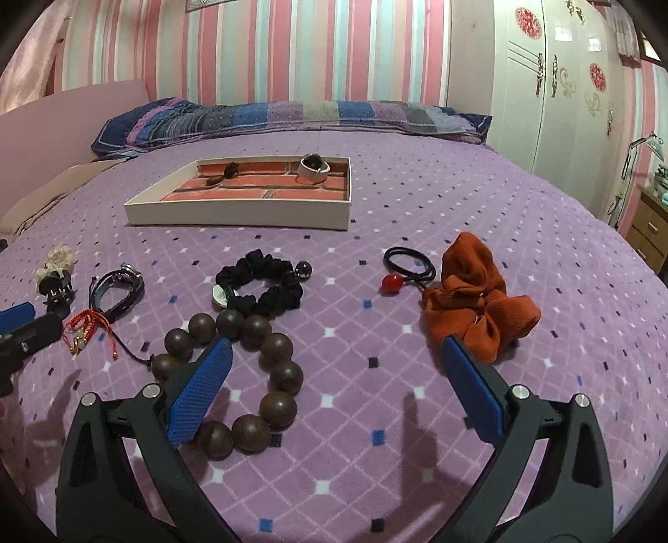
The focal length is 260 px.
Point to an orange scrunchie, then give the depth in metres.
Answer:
(475, 300), 0.152 metres

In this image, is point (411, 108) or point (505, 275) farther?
point (411, 108)

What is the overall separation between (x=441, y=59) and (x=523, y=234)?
1826 mm

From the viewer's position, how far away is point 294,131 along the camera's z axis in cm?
99.9

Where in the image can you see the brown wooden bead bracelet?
[267,375]

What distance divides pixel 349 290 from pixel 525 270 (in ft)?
0.663

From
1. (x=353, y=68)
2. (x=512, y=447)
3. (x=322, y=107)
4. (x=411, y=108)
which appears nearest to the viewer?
(x=512, y=447)

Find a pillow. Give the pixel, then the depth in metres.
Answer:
(292, 117), 1.031 metres

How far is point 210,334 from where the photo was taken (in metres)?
0.151

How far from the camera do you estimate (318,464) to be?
0.101 m

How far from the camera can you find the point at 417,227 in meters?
0.310

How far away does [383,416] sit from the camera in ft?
0.405

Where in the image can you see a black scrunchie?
(264, 284)

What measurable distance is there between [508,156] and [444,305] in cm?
152.5

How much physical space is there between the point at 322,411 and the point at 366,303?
9.2 centimetres

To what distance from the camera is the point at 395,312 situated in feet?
0.614

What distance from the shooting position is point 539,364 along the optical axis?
134mm

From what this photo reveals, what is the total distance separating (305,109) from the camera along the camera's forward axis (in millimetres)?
1038

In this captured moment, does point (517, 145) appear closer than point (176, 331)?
No

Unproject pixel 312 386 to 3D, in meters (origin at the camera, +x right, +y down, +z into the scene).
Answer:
(-0.012, 0.070, 0.139)

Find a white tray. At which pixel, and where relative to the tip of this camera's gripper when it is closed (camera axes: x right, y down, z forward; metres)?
[238, 215], offset (-0.113, -0.096, 0.160)

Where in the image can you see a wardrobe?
[542, 83]

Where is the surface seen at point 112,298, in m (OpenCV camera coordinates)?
(-0.213, 0.032, 0.179)
